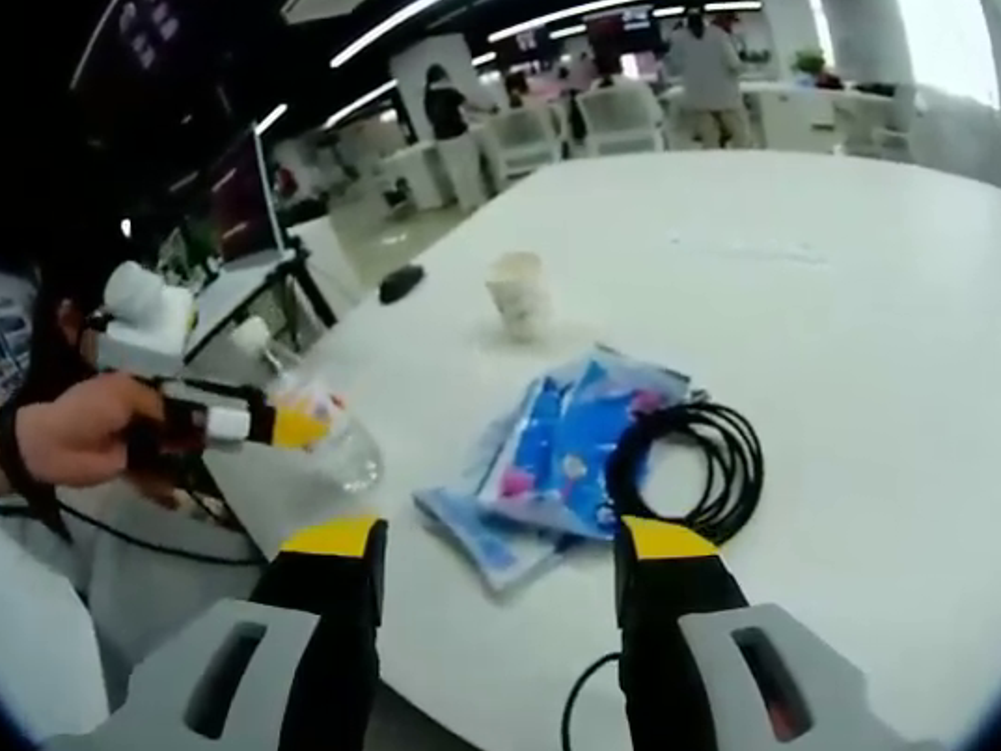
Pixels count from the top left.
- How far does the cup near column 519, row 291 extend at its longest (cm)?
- Roughly 10.2 centimeters.
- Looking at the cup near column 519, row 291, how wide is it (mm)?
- 54 millimeters wide.
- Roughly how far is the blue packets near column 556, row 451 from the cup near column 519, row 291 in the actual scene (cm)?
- Close to 18.5 centimeters.
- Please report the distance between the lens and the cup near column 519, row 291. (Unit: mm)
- Depth: 396 millimeters.
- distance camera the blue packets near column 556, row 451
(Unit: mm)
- Roughly 259 millimeters from the viewpoint.
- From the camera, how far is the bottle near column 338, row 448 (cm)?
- Estimated at 29.3 centimeters.
